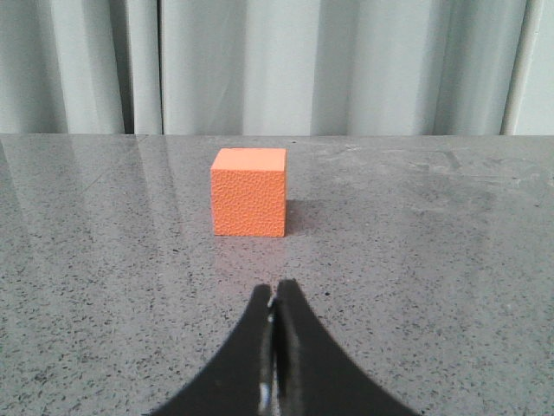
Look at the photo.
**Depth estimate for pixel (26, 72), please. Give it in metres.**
That's 0.660 m.

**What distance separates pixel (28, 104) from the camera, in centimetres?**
It's about 67.5 cm away.

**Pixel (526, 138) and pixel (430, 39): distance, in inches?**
About 8.2 in apart.

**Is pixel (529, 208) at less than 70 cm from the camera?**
Yes.

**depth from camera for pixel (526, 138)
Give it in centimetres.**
64.1 cm.

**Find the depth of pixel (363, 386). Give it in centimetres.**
That's 6.9 cm.

